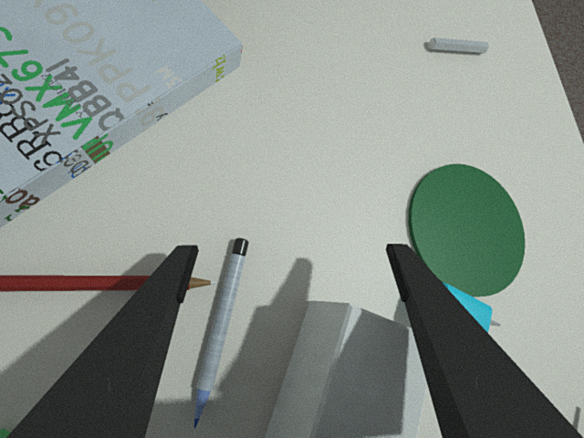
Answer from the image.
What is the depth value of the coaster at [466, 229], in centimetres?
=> 22.2 cm
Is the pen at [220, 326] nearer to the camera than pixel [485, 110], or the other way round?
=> The pen at [220, 326]
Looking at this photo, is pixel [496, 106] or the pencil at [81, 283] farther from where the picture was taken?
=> Pixel [496, 106]
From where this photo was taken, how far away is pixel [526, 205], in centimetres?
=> 24.7 cm
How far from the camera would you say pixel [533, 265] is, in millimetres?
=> 235 mm
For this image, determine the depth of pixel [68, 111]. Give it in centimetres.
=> 15.6 cm
